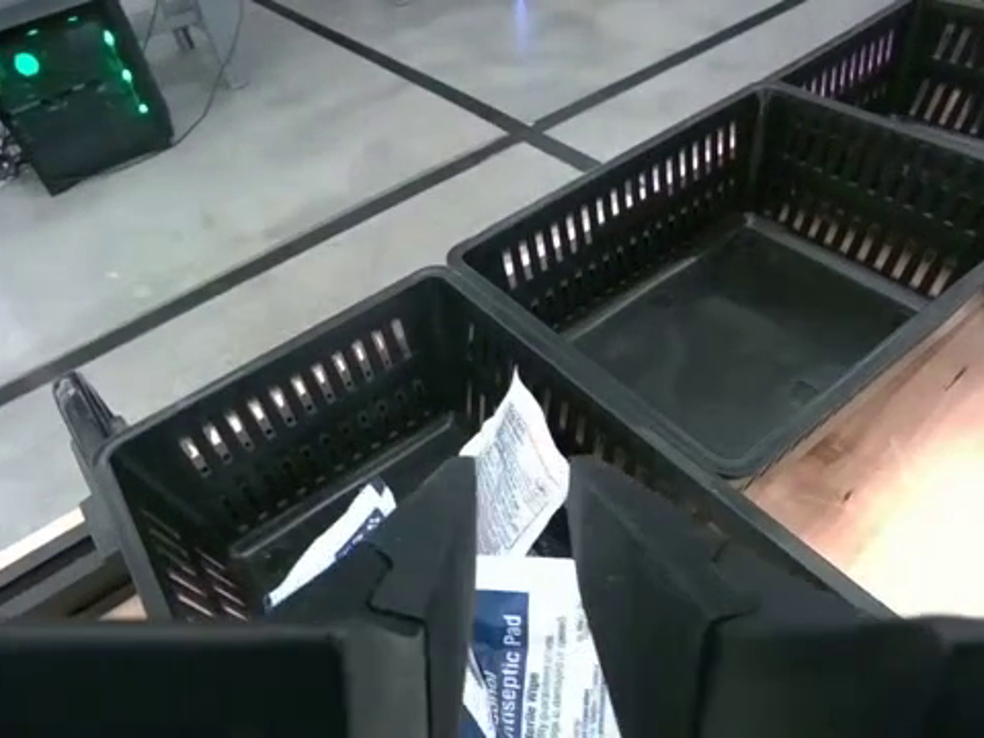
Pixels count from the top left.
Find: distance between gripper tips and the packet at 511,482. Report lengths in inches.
The fingertips are 1.9 inches from the packet at 511,482.
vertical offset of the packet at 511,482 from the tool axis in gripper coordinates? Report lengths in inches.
The up/down offset of the packet at 511,482 from the tool axis, in the gripper frame, is 0.9 inches down.
